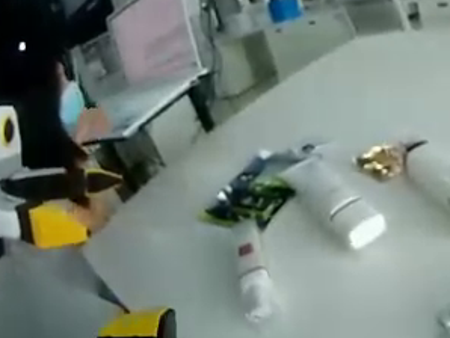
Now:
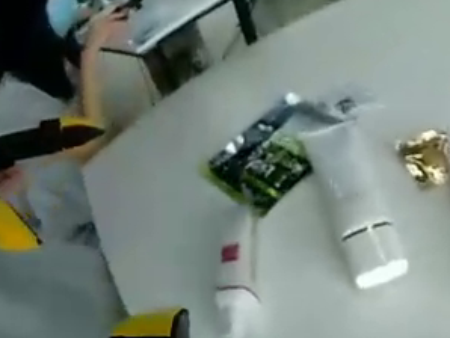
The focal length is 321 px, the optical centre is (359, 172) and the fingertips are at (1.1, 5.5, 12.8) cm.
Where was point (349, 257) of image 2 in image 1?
[338, 230]
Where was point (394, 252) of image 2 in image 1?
[372, 213]
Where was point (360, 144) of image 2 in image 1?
[325, 166]
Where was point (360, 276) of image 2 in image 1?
[351, 233]
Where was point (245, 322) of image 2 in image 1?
[268, 297]
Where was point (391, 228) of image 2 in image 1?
[365, 201]
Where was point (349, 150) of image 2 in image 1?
[318, 170]
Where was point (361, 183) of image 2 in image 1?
[334, 183]
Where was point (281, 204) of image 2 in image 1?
[274, 220]
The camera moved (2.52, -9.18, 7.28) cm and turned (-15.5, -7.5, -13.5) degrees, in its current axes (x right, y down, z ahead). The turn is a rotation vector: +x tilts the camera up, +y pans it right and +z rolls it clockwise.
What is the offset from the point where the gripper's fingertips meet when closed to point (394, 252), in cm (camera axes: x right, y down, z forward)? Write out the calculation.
Match in image 1: (372, 213)
Lens distortion: small
Corrected for the turn = (372, 213) rotated by (15.5, 7.5, 13.5) degrees = (415, 133)
Parallax in y = 133 − 252 = -119 px
Pixels from centre = 133 − 172 = -39 px
Depth = (focal length × move down − pixels from centre × move ahead) / parallax = (321 × (-9.18) − (-39) × 7.28) / (-119) = (-2946.78 − (-283.92)) / (-119) = -2662.86 / (-119) = 22.4 cm
Right of the camera ≈ 2.6 cm
Down from the camera ≈ 5.8 cm
Offset = (right, down, depth) − fingertips = (2.6, 5.8, 22.4) − (1.1, 5.5, 12.8) = (1.5, 0.3, 9.6) cm
Would closing now pinch that exact spot? no
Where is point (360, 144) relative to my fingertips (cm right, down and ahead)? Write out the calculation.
Match in image 1: (325, 166)
Lens distortion: small
Corrected for the turn = (325, 166) rotated by (15.5, 7.5, 13.5) degrees = (379, 74)
Parallax in y = 74 − 144 = -70 px
Pixels from centre = 74 − 172 = -98 px
Depth = (focal length × move down − pixels from centre × move ahead) / parallax = (321 × (-9.18) − (-98) × 7.28) / (-70) = (-2946.78 − (-713.44)) / (-70) = -2233.34 / (-70) = 31.9 cm
Right of the camera = (x − centre x) × depth / focal length = (360 − 359) × 31.9 / 321 = 0.1 cm
Down from the camera = (y − centre y) × depth / focal length = (144 − 172) × 31.9 / 321 = -2.8 cm
Offset = (right, down, depth) − fingertips = (0.1, -2.8, 31.9) − (1.1, 5.5, 12.8) = (-1.0, -8.3, 19.1) cm
Would closing now pinch that exact spot? no
